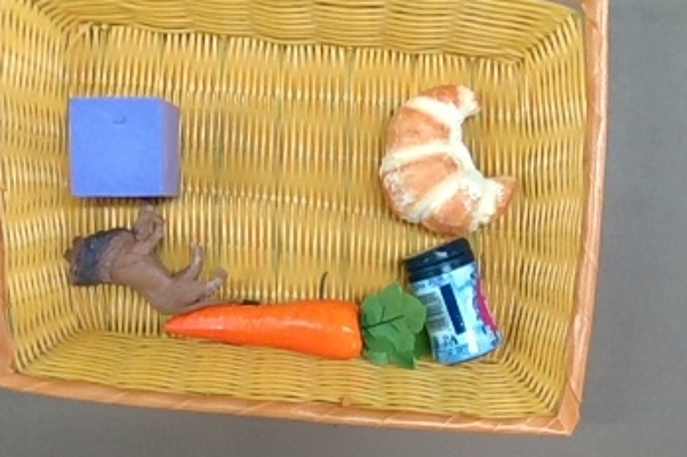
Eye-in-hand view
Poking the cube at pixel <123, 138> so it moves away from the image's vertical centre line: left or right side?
right
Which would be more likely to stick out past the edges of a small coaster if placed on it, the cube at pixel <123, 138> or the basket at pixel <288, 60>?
the basket
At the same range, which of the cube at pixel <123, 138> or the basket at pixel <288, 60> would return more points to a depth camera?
the basket
